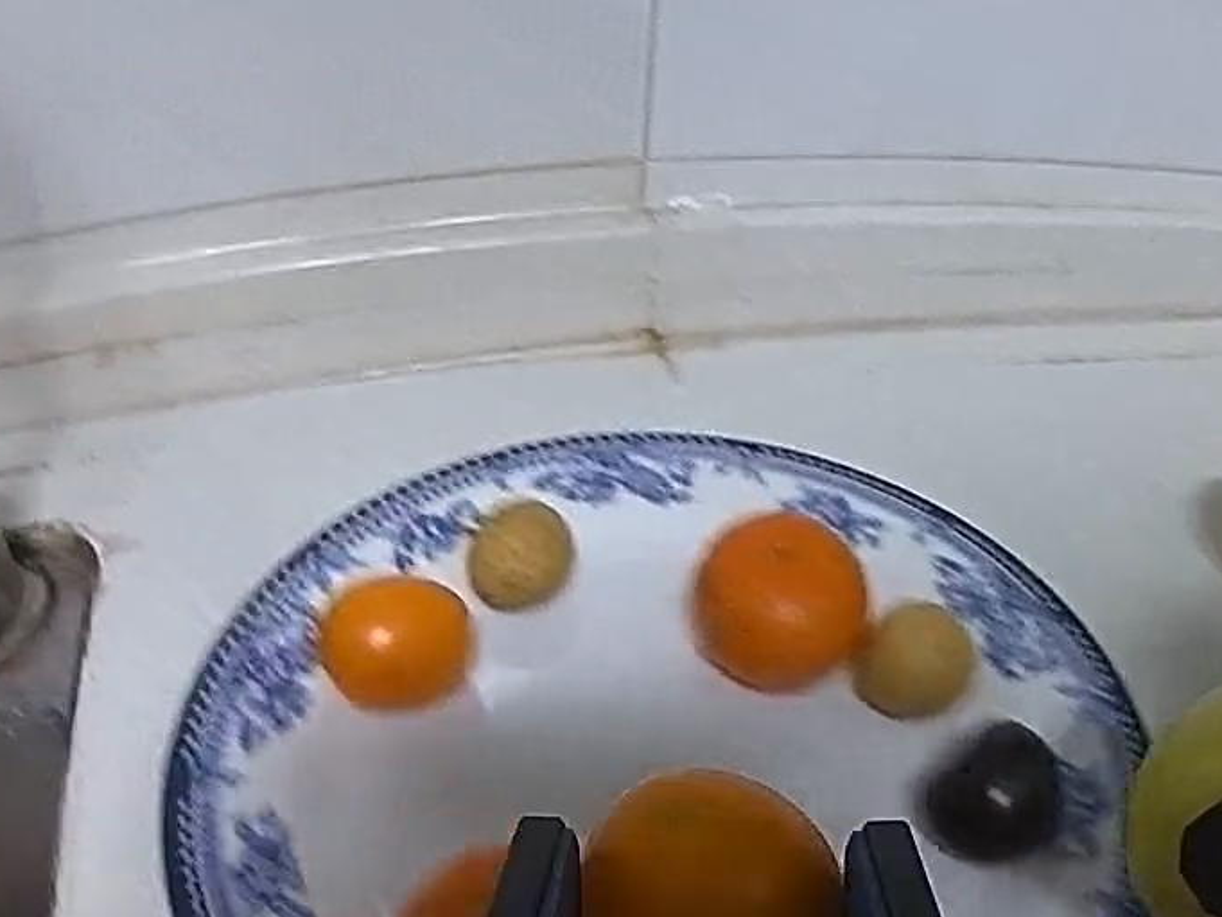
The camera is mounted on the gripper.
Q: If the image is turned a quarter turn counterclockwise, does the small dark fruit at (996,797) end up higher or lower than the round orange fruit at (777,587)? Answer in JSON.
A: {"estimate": "higher"}
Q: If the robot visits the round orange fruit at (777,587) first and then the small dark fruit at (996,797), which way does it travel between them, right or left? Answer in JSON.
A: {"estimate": "right"}
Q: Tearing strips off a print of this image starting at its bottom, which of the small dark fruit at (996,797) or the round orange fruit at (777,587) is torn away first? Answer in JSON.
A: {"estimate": "the small dark fruit"}
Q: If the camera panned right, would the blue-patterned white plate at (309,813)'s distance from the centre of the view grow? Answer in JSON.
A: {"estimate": "yes"}
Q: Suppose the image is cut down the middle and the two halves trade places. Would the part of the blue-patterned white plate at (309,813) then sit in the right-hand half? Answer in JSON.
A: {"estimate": "yes"}
